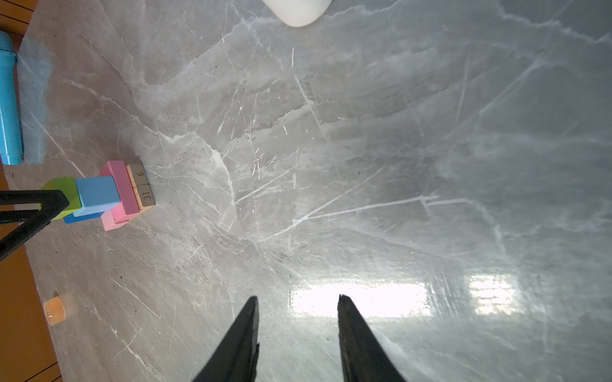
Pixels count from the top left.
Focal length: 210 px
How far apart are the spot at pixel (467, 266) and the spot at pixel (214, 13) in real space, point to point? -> 25.2 cm
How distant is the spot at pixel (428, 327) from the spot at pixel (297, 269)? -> 9.4 cm
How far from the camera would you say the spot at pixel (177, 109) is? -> 21.7 cm
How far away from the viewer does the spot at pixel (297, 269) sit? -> 17.5 cm
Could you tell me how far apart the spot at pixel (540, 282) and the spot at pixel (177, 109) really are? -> 29.3 cm
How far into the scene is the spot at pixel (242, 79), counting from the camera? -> 17.6 cm
